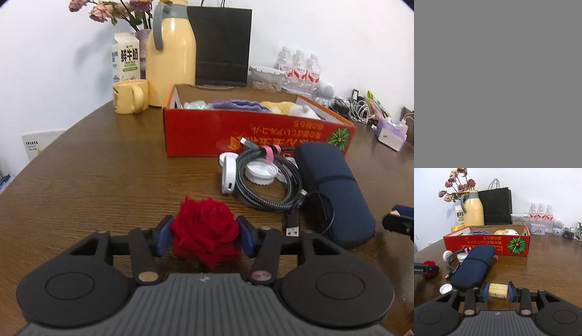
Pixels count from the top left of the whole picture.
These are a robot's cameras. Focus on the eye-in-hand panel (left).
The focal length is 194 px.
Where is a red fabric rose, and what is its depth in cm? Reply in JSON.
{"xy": [204, 227], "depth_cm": 12.3}
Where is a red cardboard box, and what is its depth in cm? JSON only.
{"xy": [207, 134], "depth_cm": 25.4}
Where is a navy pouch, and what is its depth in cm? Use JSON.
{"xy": [333, 188], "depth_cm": 16.4}
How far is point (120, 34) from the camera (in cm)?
43.8
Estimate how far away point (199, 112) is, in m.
0.234
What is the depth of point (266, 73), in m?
0.537
